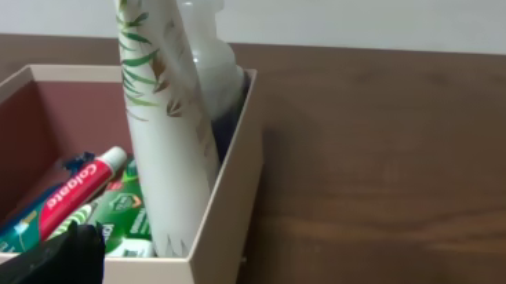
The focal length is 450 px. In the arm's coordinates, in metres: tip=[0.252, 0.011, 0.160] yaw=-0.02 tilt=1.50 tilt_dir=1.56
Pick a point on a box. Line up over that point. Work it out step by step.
Box: pixel (51, 115)
Where the gripper would land: below the picture
Offset right in the picture ≈ -0.238 m
Offset up in the picture ≈ 0.259 m
Picture right, in the arm's axes = (cos(yaw), sin(yaw)) = (cos(-0.02), sin(-0.02)) = (1.000, -0.020)
Picture up, in the arm's axes = (-sin(yaw), cos(yaw)) = (0.020, 1.000)
Move = offset right · picture right + offset up · picture up = -0.238 · (1.000, -0.020) + 0.259 · (0.020, 1.000) = (-0.233, 0.264) m
New position = tip + move = (0.252, 0.011) + (-0.233, 0.264) = (0.019, 0.275) m
Distance to move = √((-0.233)² + 0.264²) = 0.352 m
Lined up before the move (within 0.02 m)? 0.352 ≥ 0.02, so no
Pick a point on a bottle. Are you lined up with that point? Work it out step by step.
Bottle: pixel (201, 0)
Where the gripper would land: below the picture
Offset right in the picture ≈ -0.075 m
Offset up in the picture ≈ 0.203 m
Picture right, in the arm's axes = (cos(yaw), sin(yaw)) = (cos(-0.02), sin(-0.02)) = (1.000, -0.020)
Picture up, in the arm's axes = (-sin(yaw), cos(yaw)) = (0.020, 1.000)
Move = offset right · picture right + offset up · picture up = -0.075 · (1.000, -0.020) + 0.203 · (0.020, 1.000) = (-0.071, 0.205) m
New position = tip + move = (0.252, 0.011) + (-0.071, 0.205) = (0.181, 0.216) m
Distance to move = √((-0.071)² + 0.205²) = 0.217 m
Lined up (within 0.02 m)? 0.217 ≥ 0.02, so no
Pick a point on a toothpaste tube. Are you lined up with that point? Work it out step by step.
Toothpaste tube: pixel (32, 229)
Where the gripper would land: below the picture
Offset right in the picture ≈ -0.208 m
Offset up in the picture ≈ 0.160 m
Picture right, in the arm's axes = (cos(yaw), sin(yaw)) = (cos(-0.02), sin(-0.02)) = (1.000, -0.020)
Picture up, in the arm's axes = (-sin(yaw), cos(yaw)) = (0.020, 1.000)
Move = offset right · picture right + offset up · picture up = -0.208 · (1.000, -0.020) + 0.160 · (0.020, 1.000) = (-0.205, 0.164) m
New position = tip + move = (0.252, 0.011) + (-0.205, 0.164) = (0.047, 0.175) m
Distance to move = √((-0.205)² + 0.164²) = 0.263 m
Lined up (within 0.02 m)? 0.263 ≥ 0.02, so no
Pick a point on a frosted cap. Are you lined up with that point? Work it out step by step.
Frosted cap: pixel (112, 157)
Where the gripper would land: below the picture
Offset right in the picture ≈ -0.183 m
Offset up in the picture ≈ 0.236 m
Picture right, in the arm's axes = (cos(yaw), sin(yaw)) = (cos(-0.02), sin(-0.02)) = (1.000, -0.020)
Picture up, in the arm's axes = (-sin(yaw), cos(yaw)) = (0.020, 1.000)
Move = offset right · picture right + offset up · picture up = -0.183 · (1.000, -0.020) + 0.236 · (0.020, 1.000) = (-0.178, 0.240) m
New position = tip + move = (0.252, 0.011) + (-0.178, 0.240) = (0.074, 0.251) m
Distance to move = √((-0.178)² + 0.240²) = 0.299 m
Lined up (within 0.02 m)? 0.299 ≥ 0.02, so no
